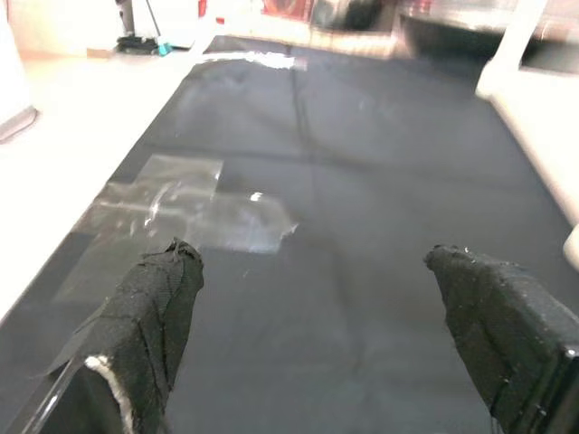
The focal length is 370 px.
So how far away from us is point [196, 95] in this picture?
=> 46 cm.
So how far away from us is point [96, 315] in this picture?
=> 7 cm.
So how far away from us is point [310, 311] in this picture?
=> 21 cm.
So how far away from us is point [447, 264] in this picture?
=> 10 cm.
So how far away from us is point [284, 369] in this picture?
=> 18 cm.
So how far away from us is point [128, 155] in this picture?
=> 32 cm.
